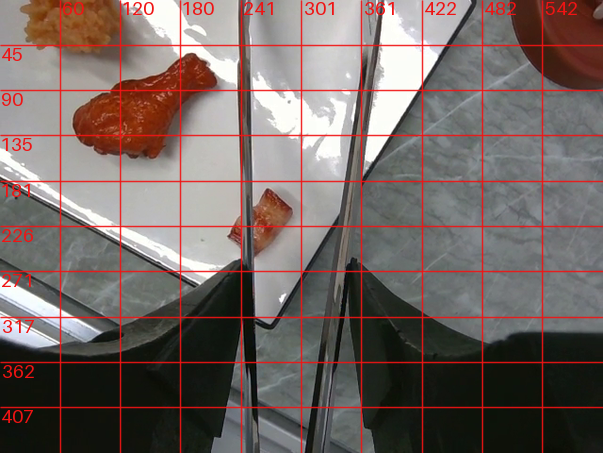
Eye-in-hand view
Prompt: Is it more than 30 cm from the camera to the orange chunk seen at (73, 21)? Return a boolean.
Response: False

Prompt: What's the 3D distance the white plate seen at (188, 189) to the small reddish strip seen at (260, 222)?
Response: 4.8 cm.

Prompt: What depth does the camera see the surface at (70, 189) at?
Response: 19.5 cm.

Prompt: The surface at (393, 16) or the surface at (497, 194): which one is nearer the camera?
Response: The surface at (393, 16).

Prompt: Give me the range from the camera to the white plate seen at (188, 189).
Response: 20.6 cm.

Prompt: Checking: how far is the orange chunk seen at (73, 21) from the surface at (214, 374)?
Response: 16.2 cm.

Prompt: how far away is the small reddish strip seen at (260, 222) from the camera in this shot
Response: 19.2 cm.

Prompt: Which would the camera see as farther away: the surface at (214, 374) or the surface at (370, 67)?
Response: The surface at (370, 67).

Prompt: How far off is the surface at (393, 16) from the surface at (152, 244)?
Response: 18.3 cm.

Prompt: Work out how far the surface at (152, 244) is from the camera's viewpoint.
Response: 20.5 cm.

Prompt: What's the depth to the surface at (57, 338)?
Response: 21.7 cm.

